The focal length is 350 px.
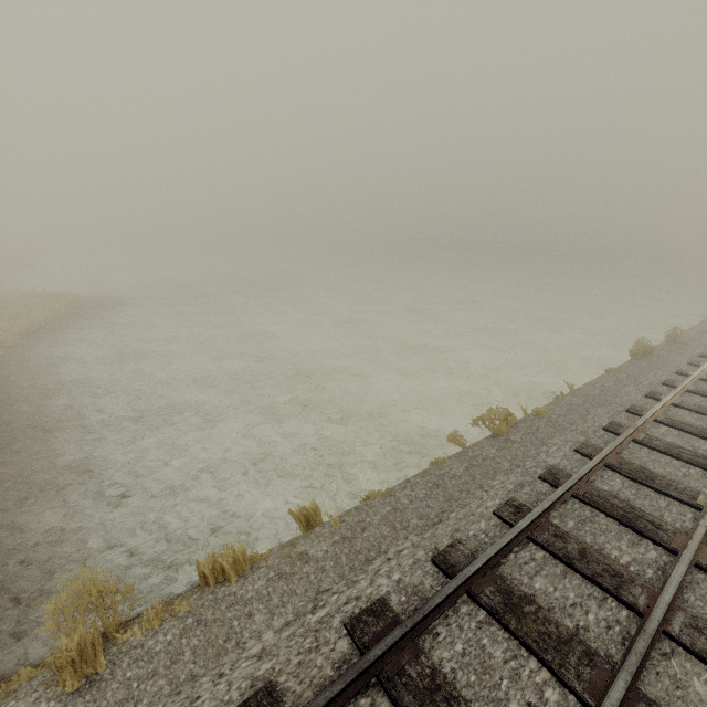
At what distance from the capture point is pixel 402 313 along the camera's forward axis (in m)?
22.6

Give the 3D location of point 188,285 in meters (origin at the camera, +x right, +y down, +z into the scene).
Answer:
(-12.83, -5.28, 27.45)

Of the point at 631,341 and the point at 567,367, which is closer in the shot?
the point at 567,367

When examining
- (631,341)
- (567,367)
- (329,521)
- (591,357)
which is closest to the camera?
(329,521)

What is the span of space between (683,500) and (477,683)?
4861mm

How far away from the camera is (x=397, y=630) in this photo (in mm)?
3666

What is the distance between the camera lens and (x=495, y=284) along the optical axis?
34750mm

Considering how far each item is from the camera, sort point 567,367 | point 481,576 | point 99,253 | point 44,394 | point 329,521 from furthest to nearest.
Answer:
point 99,253 > point 567,367 > point 44,394 > point 329,521 > point 481,576

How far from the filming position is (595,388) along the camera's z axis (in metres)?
10.3

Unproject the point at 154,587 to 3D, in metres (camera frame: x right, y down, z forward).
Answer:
(-2.90, 3.40, 5.15)

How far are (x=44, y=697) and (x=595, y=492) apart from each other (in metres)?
7.53

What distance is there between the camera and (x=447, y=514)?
5.57 meters

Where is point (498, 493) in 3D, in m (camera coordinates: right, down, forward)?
(2.44, 2.34, 5.93)

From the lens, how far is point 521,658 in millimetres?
3666

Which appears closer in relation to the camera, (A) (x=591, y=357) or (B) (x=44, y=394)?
(B) (x=44, y=394)

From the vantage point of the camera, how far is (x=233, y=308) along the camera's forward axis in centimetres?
2116

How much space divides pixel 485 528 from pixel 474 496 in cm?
75

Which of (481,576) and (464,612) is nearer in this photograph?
(464,612)

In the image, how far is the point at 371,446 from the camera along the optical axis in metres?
8.84

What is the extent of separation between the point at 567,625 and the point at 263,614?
11.4 ft

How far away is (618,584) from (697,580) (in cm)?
114
